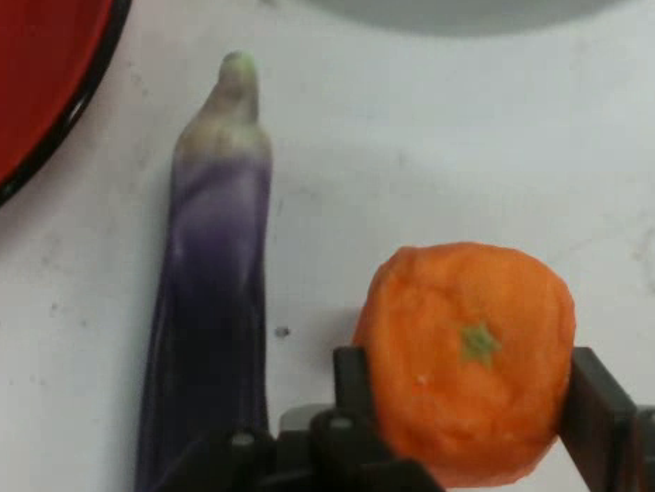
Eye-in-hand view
How long would a straight line from the surface at x=571, y=4 to the purple eggplant @ x=210, y=308 be? (Use "n/a" if it's out of view.)
150mm

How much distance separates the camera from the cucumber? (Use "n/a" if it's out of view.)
n/a

